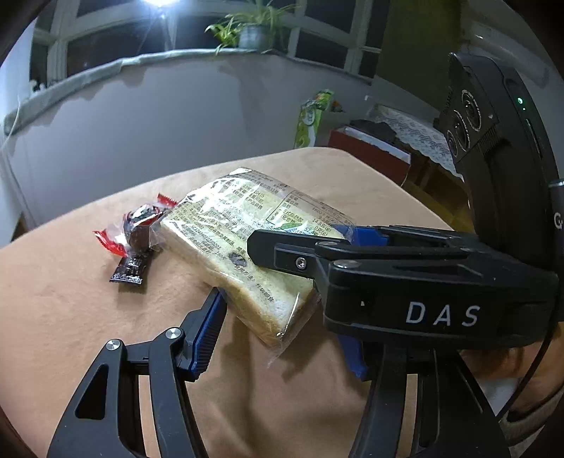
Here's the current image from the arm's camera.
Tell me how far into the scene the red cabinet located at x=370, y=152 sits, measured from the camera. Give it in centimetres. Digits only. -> 69.1
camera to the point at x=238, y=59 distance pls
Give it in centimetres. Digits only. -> 51.2
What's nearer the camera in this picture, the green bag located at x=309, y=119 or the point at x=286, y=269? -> point at x=286, y=269
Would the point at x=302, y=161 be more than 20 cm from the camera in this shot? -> yes
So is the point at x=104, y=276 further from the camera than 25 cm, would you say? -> no
